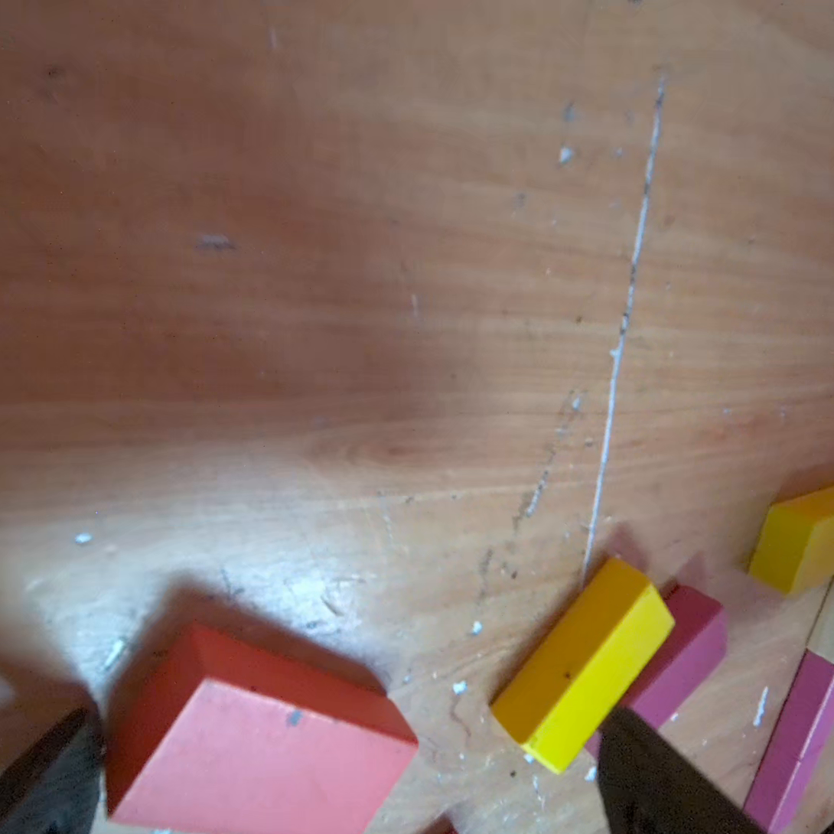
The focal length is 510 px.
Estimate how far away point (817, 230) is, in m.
0.152
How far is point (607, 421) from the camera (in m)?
0.135
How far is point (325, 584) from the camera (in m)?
0.109
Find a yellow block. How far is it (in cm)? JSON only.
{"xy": [551, 709], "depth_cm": 14.0}
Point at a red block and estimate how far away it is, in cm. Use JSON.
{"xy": [255, 747], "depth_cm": 9.5}
